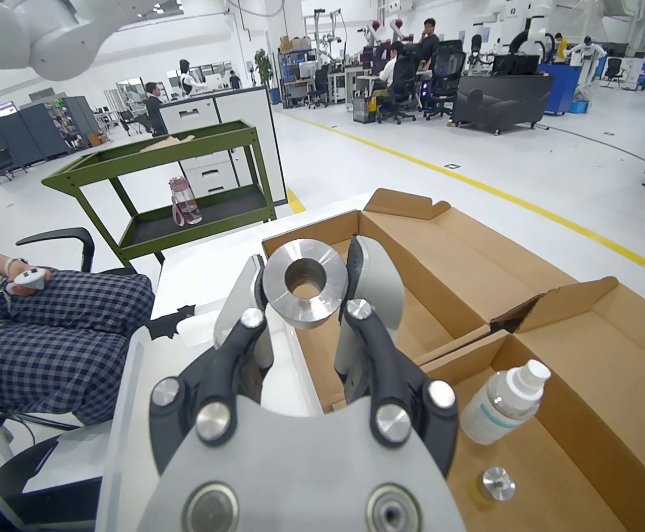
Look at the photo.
In the actual world, the spot at pixel (93, 405) is how far from the spot at pixel (373, 153) (meters)?
About 3.06 metres.
What's the depth to the spot at pixel (357, 33) (meters)?
About 5.57 metres.
Need depth of the spot at pixel (499, 72) from the camera. Answer in meters.
About 2.84 metres.
Find the distance between the spot at pixel (366, 141) and the spot at pixel (357, 33). Answer in meters.
About 4.45 metres.
The spot at pixel (93, 405) or the spot at pixel (366, 141), which one's closer?
The spot at pixel (93, 405).
Let me know the depth of the spot at pixel (77, 81). Answer in meters.
About 4.83 metres.
Which is closest to the camera between the spot at pixel (133, 366) and the spot at pixel (373, 153)?
The spot at pixel (133, 366).
